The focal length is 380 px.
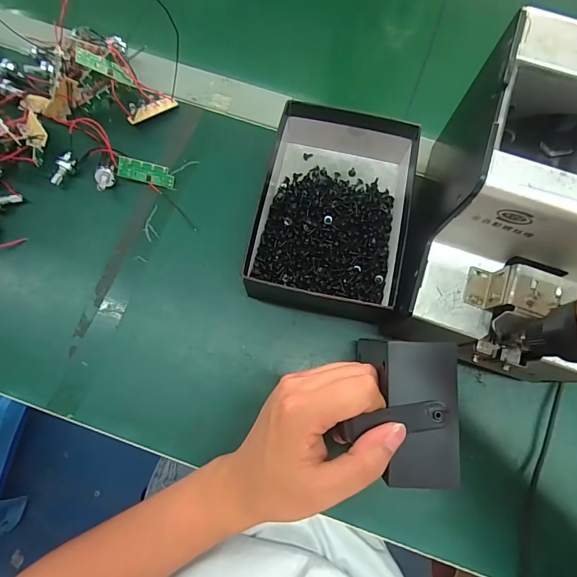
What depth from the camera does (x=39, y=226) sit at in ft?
1.09

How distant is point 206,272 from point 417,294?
17.3 cm

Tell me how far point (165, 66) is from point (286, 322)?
0.28m

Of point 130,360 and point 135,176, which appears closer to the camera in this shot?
point 130,360

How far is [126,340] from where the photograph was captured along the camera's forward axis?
31.0 cm

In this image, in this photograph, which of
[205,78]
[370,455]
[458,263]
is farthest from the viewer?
[205,78]

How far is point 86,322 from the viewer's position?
31.2cm

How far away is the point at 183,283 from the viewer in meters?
0.32

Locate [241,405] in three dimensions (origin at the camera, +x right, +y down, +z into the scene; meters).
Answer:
(-0.037, 0.091, 0.298)

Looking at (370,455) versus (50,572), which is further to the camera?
(50,572)

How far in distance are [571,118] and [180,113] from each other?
315mm

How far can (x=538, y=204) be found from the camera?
190 mm

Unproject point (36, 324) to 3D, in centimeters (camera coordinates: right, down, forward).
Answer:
(-20.5, 2.9, 31.0)

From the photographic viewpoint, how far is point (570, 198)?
0.19m

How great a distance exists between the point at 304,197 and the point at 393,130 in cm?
9.1

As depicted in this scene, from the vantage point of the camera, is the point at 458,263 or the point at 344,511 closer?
the point at 458,263

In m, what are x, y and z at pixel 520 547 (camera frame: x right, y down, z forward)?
(0.165, 0.185, 0.272)

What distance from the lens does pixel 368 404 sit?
0.670 feet

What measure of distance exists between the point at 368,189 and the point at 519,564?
309 millimetres

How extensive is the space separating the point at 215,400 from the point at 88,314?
127 mm

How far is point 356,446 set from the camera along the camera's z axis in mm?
203

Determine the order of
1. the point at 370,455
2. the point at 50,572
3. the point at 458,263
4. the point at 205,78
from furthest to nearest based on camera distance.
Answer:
the point at 205,78
the point at 50,572
the point at 458,263
the point at 370,455

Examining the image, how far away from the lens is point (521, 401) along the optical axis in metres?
0.30
